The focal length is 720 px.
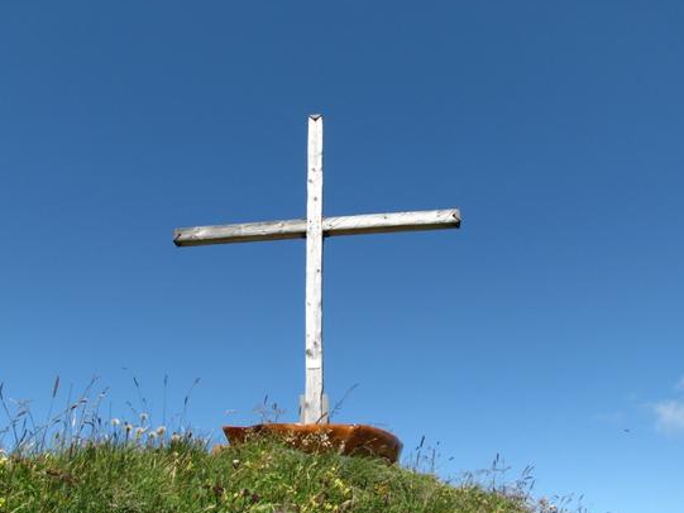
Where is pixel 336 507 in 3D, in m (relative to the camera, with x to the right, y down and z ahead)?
(-0.04, 1.80, 5.14)

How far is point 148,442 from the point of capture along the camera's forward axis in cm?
602

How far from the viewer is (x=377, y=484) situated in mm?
6954

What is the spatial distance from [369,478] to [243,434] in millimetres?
1511

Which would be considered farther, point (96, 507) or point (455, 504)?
point (455, 504)

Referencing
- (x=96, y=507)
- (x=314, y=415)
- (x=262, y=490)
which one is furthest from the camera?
(x=314, y=415)

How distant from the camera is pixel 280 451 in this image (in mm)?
7034

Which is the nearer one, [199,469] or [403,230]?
[199,469]

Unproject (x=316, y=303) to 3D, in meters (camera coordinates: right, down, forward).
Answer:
(-0.31, 0.58, 8.86)

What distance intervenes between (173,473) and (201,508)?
1.65 ft

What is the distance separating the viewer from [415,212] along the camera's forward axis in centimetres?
928

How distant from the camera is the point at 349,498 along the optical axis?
6.21 m

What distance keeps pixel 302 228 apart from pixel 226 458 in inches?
146

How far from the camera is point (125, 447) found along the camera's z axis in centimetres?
568

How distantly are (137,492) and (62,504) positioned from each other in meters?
0.66

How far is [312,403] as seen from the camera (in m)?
8.47

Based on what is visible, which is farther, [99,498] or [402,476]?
[402,476]

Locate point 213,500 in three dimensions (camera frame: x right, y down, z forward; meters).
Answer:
(-0.90, 1.70, 4.98)

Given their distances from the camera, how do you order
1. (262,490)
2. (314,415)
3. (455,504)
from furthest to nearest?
1. (314,415)
2. (455,504)
3. (262,490)

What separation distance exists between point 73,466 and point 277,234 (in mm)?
4899

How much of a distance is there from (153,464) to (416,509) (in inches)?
91.4

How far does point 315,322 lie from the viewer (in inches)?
345

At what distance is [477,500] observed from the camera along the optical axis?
777 centimetres
